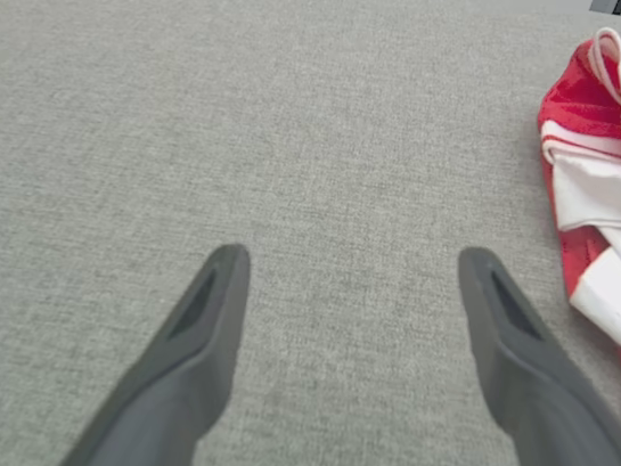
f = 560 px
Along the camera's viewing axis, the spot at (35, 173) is 20 centimeters out.
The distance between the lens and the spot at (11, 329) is 16 centimeters.
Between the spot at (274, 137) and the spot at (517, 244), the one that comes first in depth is the spot at (517, 244).
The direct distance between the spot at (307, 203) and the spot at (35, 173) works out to 9 centimeters.
